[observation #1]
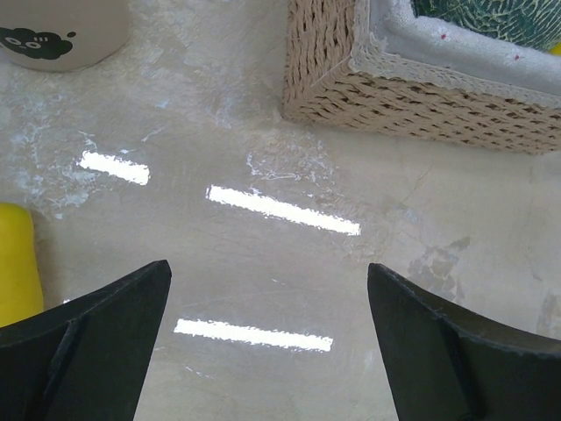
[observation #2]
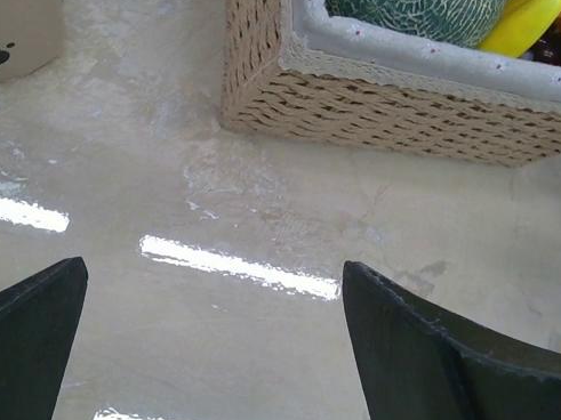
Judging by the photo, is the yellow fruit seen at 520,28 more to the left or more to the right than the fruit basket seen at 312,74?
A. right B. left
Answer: A.
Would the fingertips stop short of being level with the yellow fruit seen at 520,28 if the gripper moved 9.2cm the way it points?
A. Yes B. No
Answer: A.
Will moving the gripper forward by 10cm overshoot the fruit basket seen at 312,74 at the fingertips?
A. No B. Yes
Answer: A.
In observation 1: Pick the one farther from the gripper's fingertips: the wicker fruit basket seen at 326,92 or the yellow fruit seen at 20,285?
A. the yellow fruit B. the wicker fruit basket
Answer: A.
